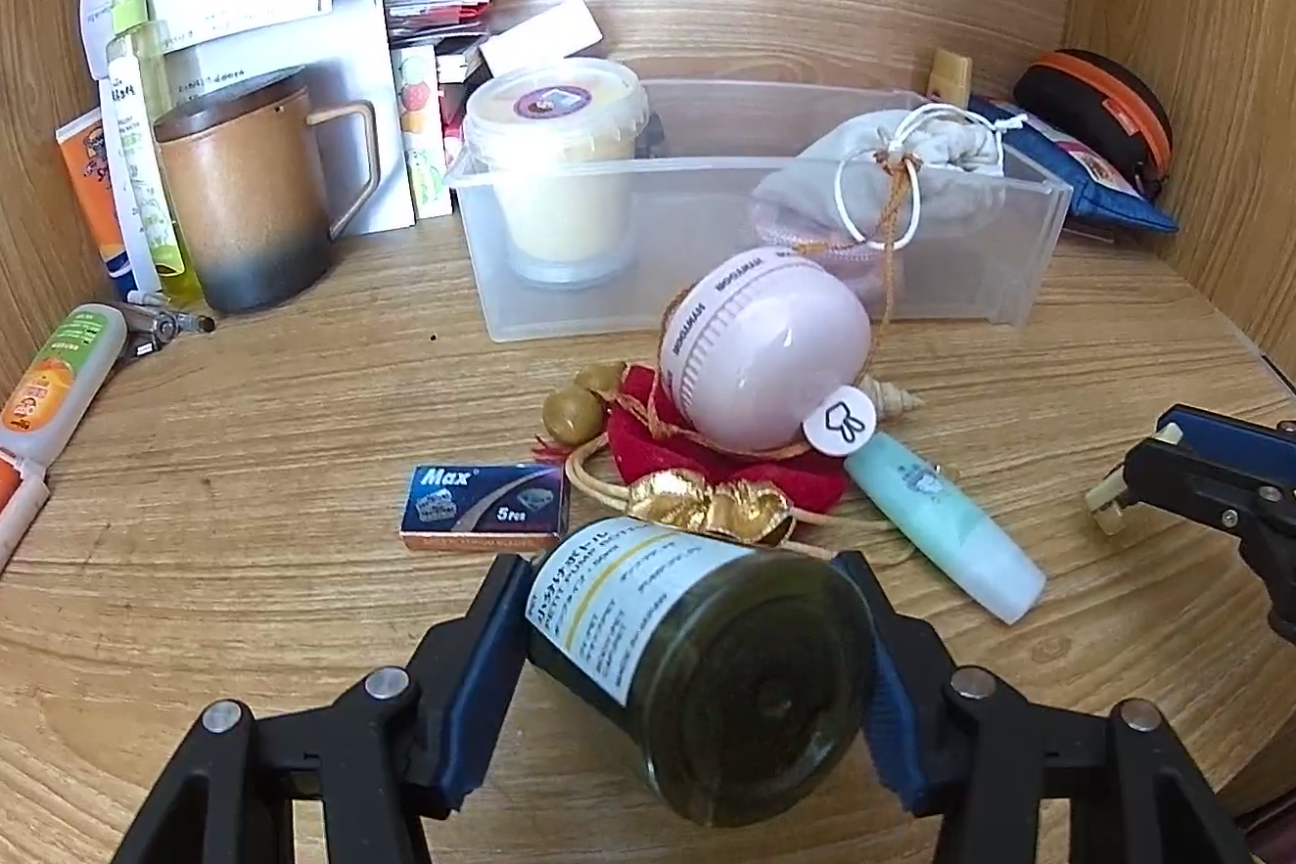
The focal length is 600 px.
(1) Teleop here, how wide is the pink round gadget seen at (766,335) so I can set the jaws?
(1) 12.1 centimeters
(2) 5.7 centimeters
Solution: (2) 5.7 centimeters
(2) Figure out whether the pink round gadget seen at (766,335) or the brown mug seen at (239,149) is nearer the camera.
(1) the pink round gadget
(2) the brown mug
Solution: (1) the pink round gadget
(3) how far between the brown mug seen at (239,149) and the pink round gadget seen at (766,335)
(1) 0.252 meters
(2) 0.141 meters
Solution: (1) 0.252 meters
